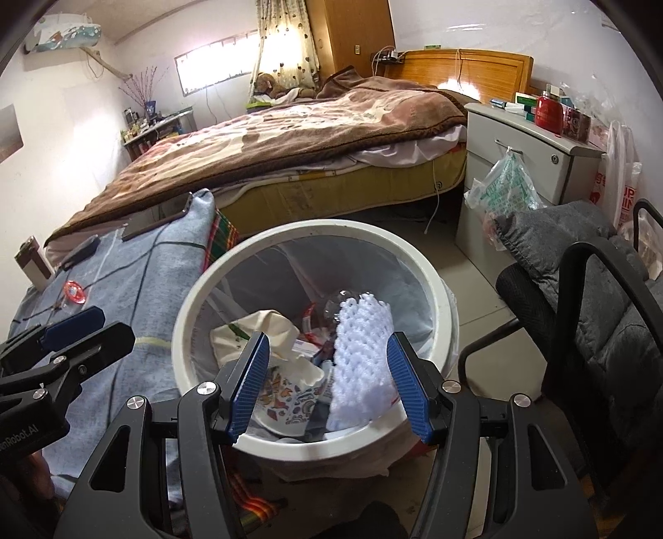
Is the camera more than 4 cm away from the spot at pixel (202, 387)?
Yes.
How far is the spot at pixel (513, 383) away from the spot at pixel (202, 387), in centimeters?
79.0 cm.
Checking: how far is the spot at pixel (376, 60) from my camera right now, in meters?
1.407 m.
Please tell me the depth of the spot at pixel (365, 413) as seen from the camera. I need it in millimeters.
131 mm.
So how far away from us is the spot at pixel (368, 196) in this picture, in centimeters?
77.0 cm.
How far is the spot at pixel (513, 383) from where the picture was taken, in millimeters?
534 mm.
